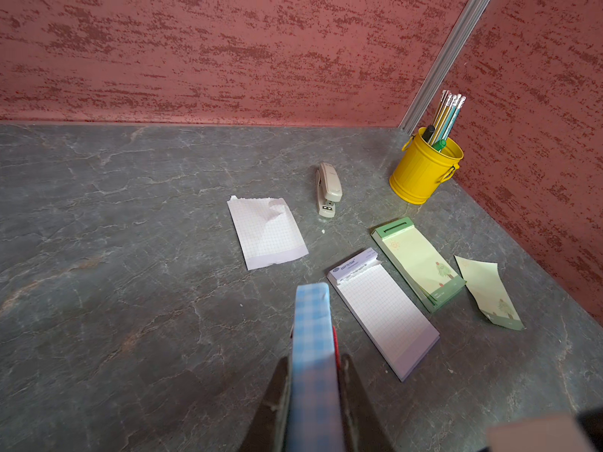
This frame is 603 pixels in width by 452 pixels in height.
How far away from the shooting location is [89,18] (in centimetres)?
35.9

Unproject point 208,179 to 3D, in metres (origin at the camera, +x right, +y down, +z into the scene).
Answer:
(-0.147, -0.070, 0.416)

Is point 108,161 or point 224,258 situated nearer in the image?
point 224,258

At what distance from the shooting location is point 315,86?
576mm

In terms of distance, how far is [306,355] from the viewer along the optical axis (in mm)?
89

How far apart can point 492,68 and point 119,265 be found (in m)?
0.832

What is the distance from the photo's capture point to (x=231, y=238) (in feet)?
1.178

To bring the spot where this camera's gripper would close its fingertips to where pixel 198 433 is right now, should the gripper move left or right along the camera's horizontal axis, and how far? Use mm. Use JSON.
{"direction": "left", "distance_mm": 94}

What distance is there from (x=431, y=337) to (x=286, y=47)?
20.74 inches

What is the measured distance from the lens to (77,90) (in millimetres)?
414

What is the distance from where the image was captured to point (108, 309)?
0.268 metres

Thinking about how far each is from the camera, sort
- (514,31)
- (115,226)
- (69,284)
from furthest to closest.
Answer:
1. (514,31)
2. (115,226)
3. (69,284)

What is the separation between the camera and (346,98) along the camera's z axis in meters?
0.634

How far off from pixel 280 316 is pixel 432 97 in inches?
29.34

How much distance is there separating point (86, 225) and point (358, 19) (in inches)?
22.43

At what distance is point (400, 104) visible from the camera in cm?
73.8

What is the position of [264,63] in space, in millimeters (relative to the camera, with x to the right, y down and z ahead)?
(-71, -293, 492)

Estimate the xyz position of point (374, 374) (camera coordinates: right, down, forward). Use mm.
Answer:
(86, 163, 294)

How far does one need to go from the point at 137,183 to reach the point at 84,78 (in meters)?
0.186

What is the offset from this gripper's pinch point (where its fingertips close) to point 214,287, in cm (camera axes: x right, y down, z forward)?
(-10.8, 1.8, 21.4)

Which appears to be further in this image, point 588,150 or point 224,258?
point 588,150

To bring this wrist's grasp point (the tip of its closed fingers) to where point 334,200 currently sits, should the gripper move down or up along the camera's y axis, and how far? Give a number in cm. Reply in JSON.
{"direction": "up", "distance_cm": 8.9}

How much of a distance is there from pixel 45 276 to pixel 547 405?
2.027 ft

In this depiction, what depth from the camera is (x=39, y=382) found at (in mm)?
221

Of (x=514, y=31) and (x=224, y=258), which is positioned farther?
(x=514, y=31)

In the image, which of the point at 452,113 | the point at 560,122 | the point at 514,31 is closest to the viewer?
the point at 452,113

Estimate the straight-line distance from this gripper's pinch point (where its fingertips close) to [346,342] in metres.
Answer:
0.236
